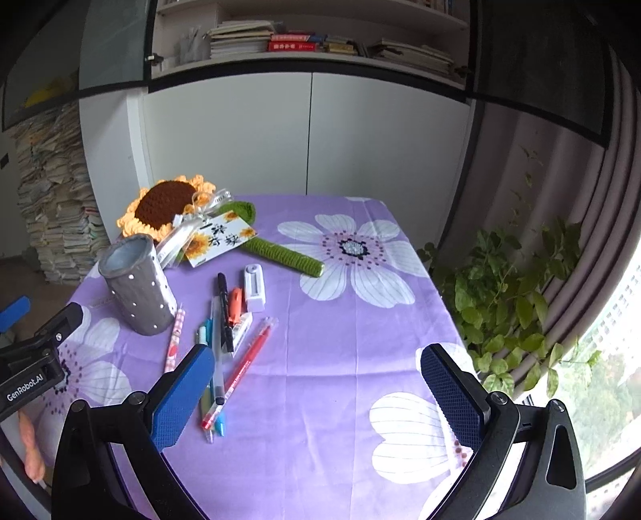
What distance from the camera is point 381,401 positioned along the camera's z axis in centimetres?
20.3

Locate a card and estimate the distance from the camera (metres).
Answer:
(218, 237), 0.342 metres

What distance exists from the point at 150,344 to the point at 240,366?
11.9 cm

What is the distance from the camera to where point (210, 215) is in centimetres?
38.1

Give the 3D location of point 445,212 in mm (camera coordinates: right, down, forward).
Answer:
(480, -231, 827)

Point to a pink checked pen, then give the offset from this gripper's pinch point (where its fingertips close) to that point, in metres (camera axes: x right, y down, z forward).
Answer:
(175,337), offset (-0.156, 0.033, 0.099)

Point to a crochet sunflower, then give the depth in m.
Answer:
(164, 205), 0.354 m

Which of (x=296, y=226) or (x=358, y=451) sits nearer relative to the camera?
(x=358, y=451)

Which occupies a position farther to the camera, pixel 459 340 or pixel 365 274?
pixel 365 274

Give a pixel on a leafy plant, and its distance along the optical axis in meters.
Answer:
(517, 288), 0.455 meters

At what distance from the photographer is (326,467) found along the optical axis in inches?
6.07

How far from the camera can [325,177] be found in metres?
0.719

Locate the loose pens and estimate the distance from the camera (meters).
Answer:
(222, 339), 0.225 meters

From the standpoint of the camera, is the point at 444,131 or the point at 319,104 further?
the point at 444,131

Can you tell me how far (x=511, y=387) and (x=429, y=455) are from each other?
350 millimetres

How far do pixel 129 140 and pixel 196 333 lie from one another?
67.0 cm

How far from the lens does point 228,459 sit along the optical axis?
15.1cm

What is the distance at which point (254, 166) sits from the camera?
26.49 inches

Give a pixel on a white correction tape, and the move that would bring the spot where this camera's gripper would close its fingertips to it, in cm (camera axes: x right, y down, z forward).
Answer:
(254, 288), offset (-7.9, -1.8, 16.2)

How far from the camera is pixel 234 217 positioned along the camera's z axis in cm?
38.0

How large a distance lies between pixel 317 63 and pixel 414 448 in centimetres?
81.6

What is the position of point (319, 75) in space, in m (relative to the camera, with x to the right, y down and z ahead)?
(0.004, -0.539, 0.510)

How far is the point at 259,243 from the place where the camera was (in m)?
0.344
